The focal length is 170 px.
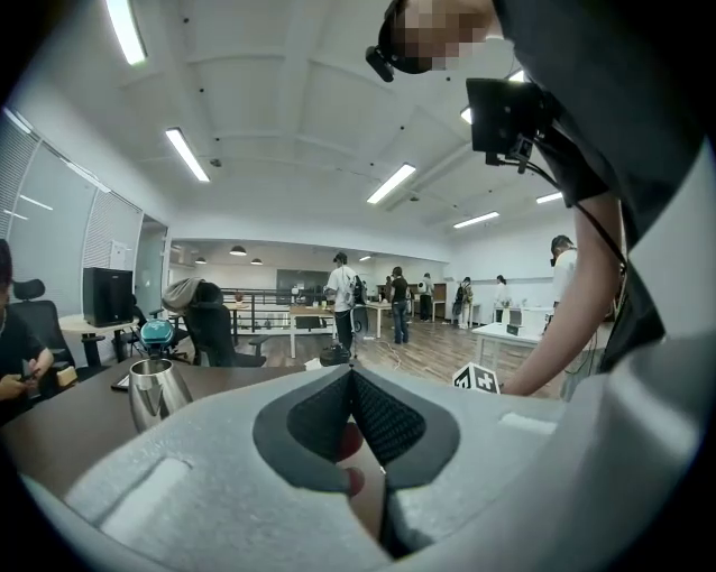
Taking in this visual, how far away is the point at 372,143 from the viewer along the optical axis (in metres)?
2.468

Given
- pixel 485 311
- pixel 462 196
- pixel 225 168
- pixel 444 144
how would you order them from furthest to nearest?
pixel 485 311 > pixel 462 196 > pixel 225 168 > pixel 444 144

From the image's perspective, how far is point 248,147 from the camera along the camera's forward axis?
2297 millimetres

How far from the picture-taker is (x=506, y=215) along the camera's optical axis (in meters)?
3.696

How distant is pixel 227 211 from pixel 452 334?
6.236 metres

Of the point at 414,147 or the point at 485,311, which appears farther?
the point at 485,311

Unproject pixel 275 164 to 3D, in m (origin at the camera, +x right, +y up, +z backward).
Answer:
(-1.695, 2.516, -2.821)

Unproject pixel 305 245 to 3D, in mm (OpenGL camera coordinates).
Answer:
(-1211, 954, -3770)

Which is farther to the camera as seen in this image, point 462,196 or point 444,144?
point 462,196

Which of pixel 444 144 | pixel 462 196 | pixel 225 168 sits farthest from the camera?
pixel 462 196

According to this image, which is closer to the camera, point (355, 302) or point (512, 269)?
point (355, 302)

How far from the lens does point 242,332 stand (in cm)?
333.7

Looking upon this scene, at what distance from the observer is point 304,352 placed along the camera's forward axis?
2754 millimetres

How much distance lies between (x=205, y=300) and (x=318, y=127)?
302.2cm

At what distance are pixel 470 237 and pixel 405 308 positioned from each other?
3.639 meters

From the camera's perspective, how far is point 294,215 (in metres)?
3.646

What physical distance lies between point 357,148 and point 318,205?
1679mm

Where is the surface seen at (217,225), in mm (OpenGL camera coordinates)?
(-3107, 1318, -2964)

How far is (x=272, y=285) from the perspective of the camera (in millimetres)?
5336

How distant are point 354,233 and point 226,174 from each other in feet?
11.097

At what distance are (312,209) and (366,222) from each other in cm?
144.2

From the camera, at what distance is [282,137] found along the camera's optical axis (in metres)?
2.245

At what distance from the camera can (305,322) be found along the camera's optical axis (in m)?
4.549
